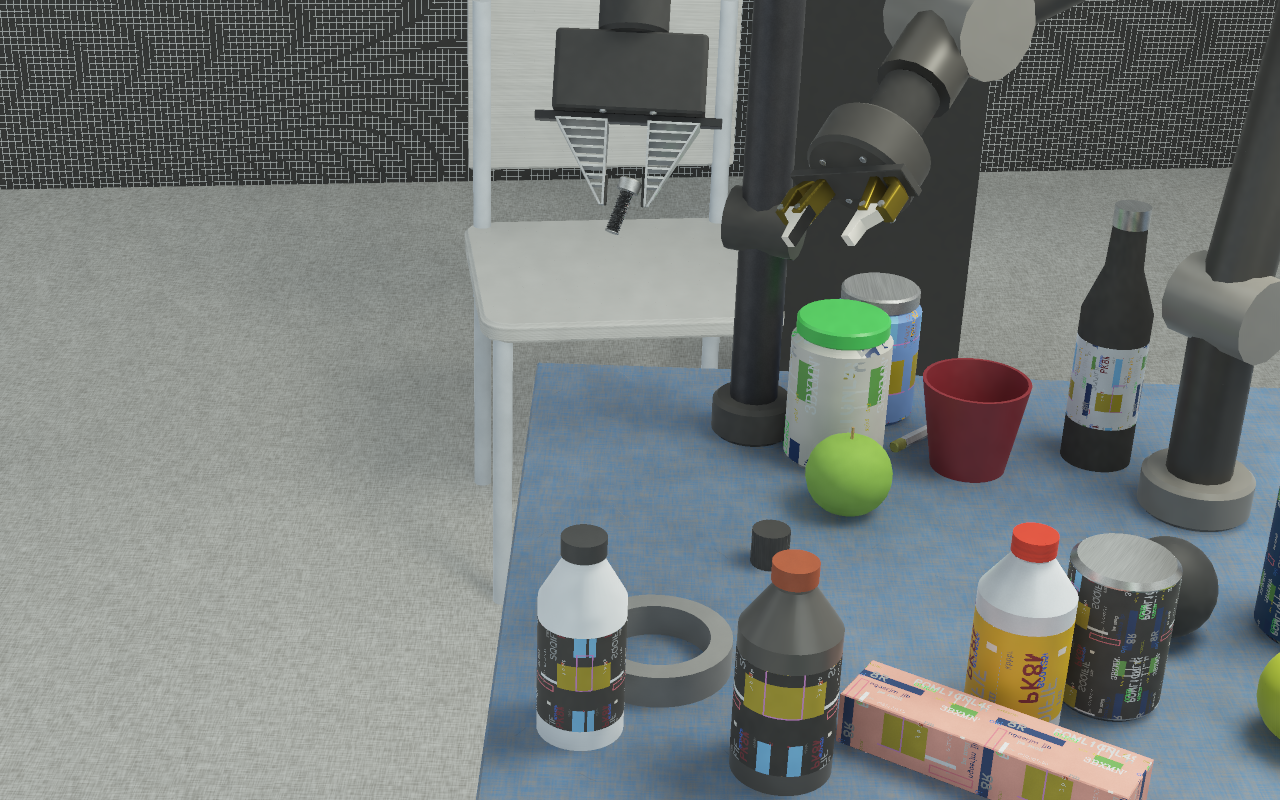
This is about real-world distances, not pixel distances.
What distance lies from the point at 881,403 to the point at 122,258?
280.7 centimetres

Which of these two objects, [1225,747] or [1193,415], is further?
[1193,415]

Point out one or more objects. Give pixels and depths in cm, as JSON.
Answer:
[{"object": "cup", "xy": [972, 426], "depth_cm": 155.6}, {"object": "bottle", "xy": [581, 645], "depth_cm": 119.5}]

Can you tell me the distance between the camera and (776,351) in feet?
5.304

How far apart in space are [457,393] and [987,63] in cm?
231.3

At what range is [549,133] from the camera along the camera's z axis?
9.619ft

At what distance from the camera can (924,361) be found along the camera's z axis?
3121 millimetres

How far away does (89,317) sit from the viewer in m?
3.747

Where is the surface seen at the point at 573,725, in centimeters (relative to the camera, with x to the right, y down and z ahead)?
(-4.3, 21.1, 122.2)

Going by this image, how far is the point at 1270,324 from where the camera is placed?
1.460m

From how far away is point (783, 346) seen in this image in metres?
3.112

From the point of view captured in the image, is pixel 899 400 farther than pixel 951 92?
Yes

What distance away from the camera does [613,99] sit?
125.7cm

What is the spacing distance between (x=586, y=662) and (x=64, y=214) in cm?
337.1

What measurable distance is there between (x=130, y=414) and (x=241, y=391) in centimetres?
20.8

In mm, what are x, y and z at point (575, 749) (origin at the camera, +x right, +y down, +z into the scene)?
(-42, 229, 1230)

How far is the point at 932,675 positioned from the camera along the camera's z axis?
4.344 feet

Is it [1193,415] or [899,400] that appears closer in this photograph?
[1193,415]
